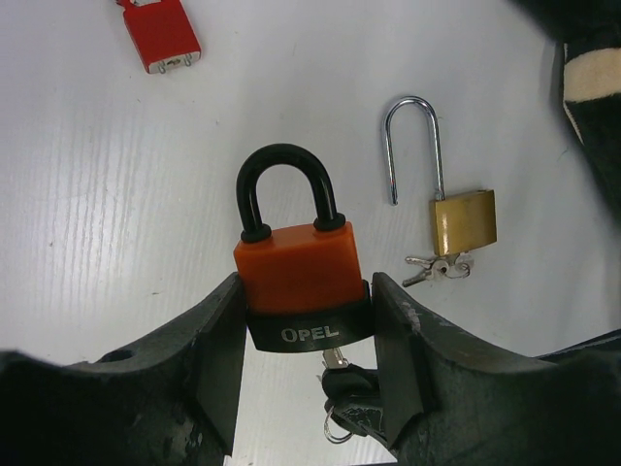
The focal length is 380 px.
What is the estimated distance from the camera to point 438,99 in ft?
0.955

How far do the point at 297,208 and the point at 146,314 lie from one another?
127mm

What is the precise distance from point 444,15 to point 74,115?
26.3 cm

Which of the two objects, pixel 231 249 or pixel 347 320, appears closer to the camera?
pixel 347 320

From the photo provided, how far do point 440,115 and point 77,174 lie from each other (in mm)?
257

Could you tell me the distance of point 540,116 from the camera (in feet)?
1.059

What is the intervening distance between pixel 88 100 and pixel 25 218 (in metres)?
0.081

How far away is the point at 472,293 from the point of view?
1.106 ft

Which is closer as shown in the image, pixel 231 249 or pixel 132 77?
pixel 132 77

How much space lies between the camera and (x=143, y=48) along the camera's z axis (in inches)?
8.19

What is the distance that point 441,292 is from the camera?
1.074 ft

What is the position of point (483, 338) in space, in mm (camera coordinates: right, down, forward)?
(156, 99, 352)

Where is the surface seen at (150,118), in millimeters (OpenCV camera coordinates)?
(-103, -71, 235)

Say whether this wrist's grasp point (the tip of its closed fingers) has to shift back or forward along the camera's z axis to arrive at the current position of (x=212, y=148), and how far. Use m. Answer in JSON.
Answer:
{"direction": "forward", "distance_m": 0.100}

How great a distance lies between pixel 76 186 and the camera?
0.752 feet

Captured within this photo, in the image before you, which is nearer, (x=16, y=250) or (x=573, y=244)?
(x=16, y=250)

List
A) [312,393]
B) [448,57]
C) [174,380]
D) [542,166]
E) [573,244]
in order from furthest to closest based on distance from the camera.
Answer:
[573,244], [542,166], [312,393], [448,57], [174,380]

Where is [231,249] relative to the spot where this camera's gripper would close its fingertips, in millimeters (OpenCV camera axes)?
(-57, -7, 116)

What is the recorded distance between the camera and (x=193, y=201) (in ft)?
0.826

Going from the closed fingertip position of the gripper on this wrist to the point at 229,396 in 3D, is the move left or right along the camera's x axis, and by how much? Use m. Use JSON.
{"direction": "left", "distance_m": 0.024}

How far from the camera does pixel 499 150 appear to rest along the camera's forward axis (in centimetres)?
31.7

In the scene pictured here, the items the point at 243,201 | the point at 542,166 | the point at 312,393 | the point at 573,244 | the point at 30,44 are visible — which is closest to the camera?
the point at 243,201

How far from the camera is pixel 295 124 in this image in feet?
0.859

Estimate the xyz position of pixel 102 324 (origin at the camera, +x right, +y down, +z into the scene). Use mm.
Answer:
(-142, 61, 249)

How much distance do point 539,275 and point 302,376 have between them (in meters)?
0.242

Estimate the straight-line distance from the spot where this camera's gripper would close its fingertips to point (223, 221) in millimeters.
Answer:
129

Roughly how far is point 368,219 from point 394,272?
0.051 metres
